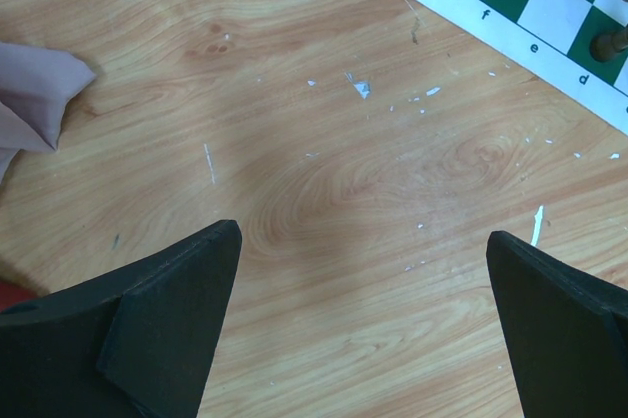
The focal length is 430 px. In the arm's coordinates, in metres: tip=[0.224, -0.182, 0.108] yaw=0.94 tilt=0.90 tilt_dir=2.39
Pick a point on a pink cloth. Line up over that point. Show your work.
Pink cloth: pixel (7, 85)
Spot straight below the gripper: (336, 217)
Gap right in the image ≈ -0.160 m
Gap up in the image ≈ 0.061 m
Image right, in the arm's axes = (cos(yaw), sin(yaw)) = (cos(0.94), sin(0.94)) = (0.590, 0.808)
Image up, in the arm's axes = (-sin(yaw), cos(yaw)) = (-0.808, 0.590)
Move = gap right · image right + gap up · image up = -0.160 · (0.590, 0.808) + 0.061 · (-0.808, 0.590) = (-0.144, -0.093) m
Goal = tip + move = (0.224, -0.182) + (-0.144, -0.093) = (0.080, -0.275) m
Distance to move = √((-0.144)² + (-0.093)²) = 0.171 m
Lined up to begin with (within 0.02 m)? 0.171 ≥ 0.02, so no
